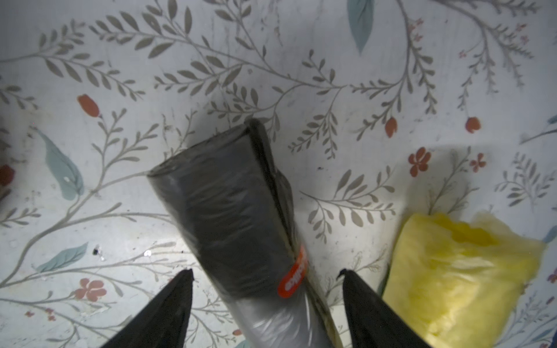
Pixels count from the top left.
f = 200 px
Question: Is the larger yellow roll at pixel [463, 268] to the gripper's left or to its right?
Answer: right

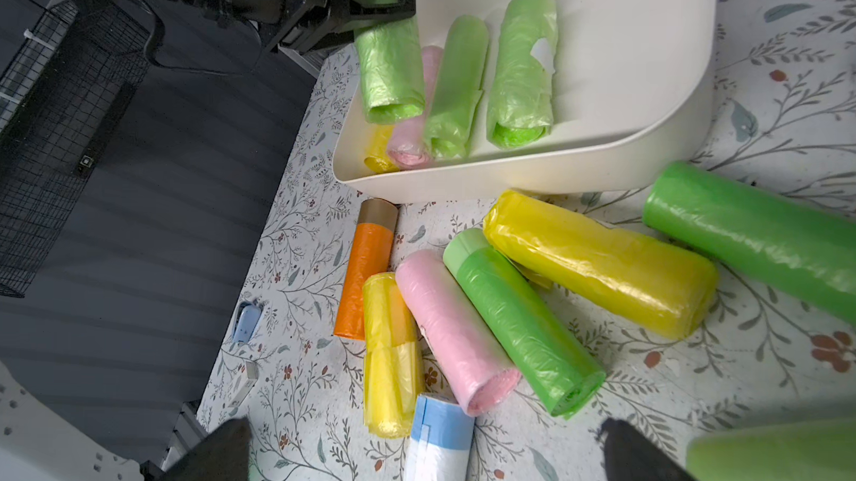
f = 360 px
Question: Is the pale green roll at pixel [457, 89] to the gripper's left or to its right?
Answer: right

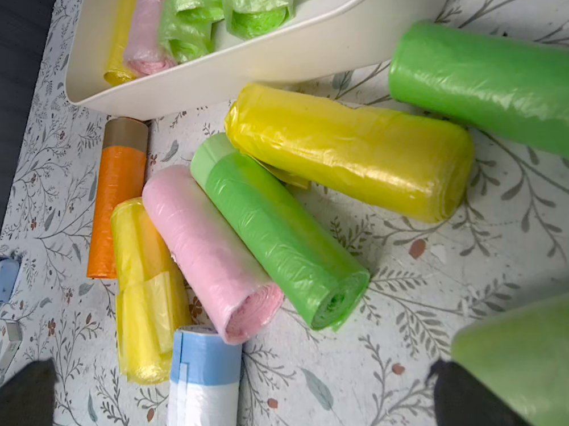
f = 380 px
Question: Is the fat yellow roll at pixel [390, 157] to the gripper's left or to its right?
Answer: right

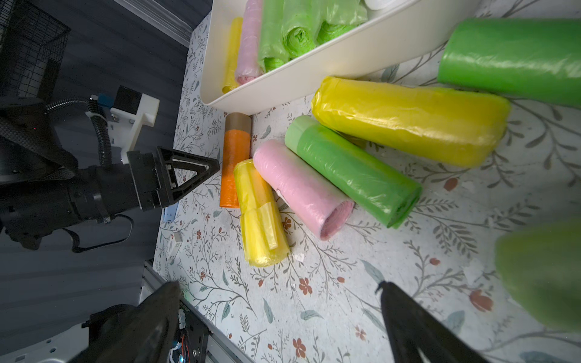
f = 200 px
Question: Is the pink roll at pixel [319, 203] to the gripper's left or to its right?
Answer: right

